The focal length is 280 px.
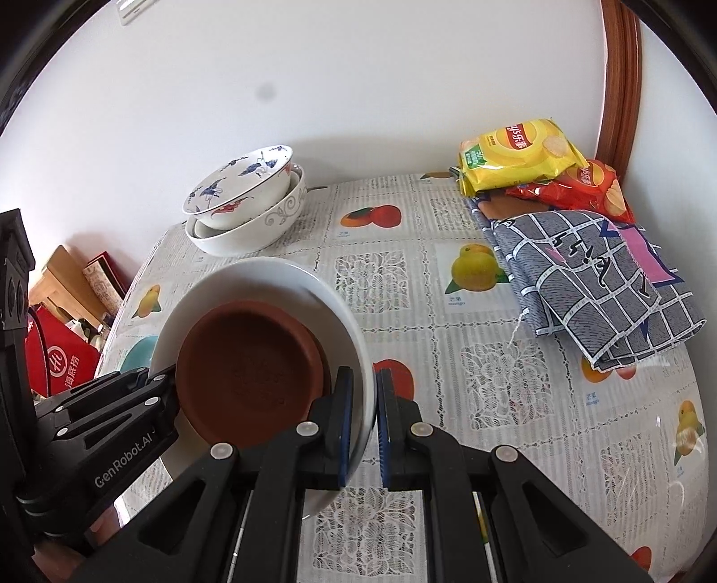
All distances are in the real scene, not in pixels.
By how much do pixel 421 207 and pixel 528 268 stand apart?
0.19 meters

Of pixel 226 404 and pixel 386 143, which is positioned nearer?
pixel 226 404

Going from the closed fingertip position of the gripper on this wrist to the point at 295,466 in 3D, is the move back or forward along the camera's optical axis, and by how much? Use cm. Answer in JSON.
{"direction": "back", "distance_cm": 6.7}

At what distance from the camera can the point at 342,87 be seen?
0.33 m

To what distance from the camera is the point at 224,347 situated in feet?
0.40

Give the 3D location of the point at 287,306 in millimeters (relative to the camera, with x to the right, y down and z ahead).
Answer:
(-38, 0, 135)

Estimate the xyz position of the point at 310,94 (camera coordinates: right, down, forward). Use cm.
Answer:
(-8.5, -33.3, 33.5)

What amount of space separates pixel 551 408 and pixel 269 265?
241 mm

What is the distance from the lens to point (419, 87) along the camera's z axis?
1.067ft

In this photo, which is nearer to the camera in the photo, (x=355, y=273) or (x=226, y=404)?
(x=226, y=404)

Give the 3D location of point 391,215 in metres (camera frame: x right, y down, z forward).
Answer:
(0.037, -0.125, 0.367)

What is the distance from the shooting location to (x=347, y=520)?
167mm

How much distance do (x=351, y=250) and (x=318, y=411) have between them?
0.27 m

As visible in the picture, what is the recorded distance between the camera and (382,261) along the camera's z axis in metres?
0.31

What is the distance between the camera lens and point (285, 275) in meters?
0.13

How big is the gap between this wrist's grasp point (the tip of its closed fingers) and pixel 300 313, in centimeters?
4.6

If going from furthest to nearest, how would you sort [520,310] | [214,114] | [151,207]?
[151,207] > [214,114] > [520,310]

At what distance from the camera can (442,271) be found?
29.1cm

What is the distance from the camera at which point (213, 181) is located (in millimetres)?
378

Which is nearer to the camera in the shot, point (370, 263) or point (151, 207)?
point (370, 263)

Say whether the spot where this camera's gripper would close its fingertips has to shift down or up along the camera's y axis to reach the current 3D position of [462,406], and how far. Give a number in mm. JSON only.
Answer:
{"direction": "down", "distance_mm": 47}

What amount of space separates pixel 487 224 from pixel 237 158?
16.01 inches

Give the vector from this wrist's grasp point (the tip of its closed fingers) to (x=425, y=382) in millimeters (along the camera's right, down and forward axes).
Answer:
(51, 29, 96)

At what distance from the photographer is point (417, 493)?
6.82 inches

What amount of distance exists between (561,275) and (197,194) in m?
0.49

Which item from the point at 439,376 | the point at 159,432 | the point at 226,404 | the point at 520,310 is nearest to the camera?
the point at 159,432

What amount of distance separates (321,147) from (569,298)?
42.3 cm
